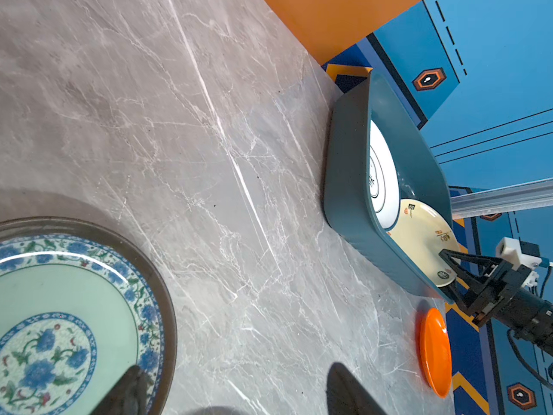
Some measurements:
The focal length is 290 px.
Would tapping the dark teal plastic bin at x=369, y=103 from the left move it closer to the middle of the image?
no

Where should a highlight box go to cover the dark teal plastic bin at x=369, y=103, right or left?
right

